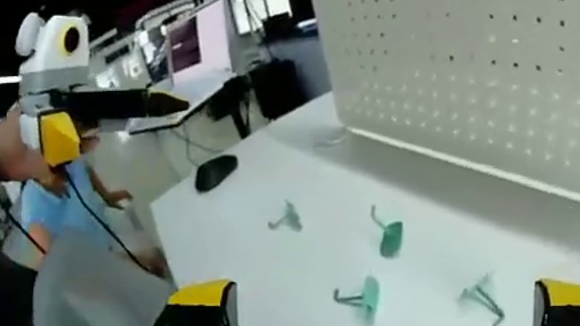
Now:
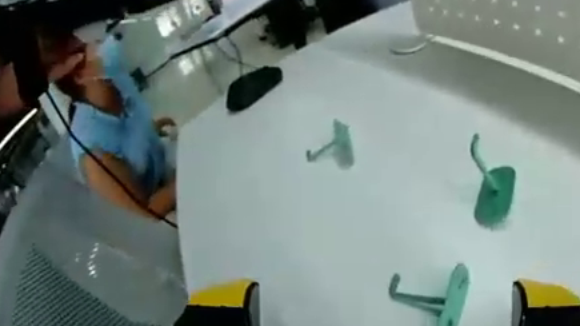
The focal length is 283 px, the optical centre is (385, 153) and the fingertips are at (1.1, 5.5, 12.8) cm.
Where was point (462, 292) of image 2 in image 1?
[376, 292]
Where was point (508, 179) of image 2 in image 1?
[398, 229]
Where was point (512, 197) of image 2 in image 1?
[401, 239]
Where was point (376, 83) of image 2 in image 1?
[311, 169]
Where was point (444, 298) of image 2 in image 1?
[362, 295]
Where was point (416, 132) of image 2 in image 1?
[341, 205]
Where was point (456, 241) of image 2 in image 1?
[369, 266]
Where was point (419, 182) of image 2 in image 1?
[344, 236]
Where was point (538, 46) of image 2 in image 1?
[433, 136]
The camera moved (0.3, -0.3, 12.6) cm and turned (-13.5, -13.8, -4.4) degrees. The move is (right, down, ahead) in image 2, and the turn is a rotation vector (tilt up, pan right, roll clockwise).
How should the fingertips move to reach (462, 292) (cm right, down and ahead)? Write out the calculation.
Match in image 1: (376, 292)
Lens distortion: large, but it has little effect on this depth
Corrected for the turn = (376, 292) rotated by (13.5, 13.8, 4.4) degrees = (436, 219)
Disparity in y = 219 − 292 = -73 px
Pixels from centre = 219 − 153 = 66 px
Depth = (focal length × move down − pixels from centre × move ahead) / disparity = (283 × (-0.3) − 66 × 12.6) / (-73) = (-84.9 − 831.6) / (-73) = -916.5 / (-73) = 12.6 cm
Right of the camera ≈ 3.9 cm
Down from the camera ≈ 7.0 cm
From the fingertips = (right, down, depth) − fingertips = (3.9, 7.0, 12.6) − (1.1, 5.5, 12.8) = (2.8, 1.5, -0.2) cm
Would the fingertips close on that exact spot? maybe
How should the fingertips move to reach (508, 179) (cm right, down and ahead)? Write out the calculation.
Match in image 1: (398, 229)
Lens distortion: too large to triangulate
Estimated depth ≈ 17.0 cm
Right of the camera ≈ 8.0 cm
Down from the camera ≈ 1.7 cm
From the fingertips = (right, down, depth) − fingertips = (8.0, 1.7, 17.0) − (1.1, 5.5, 12.8) = (6.9, -3.8, 4.2) cm
Would the fingertips close on that exact spot? no
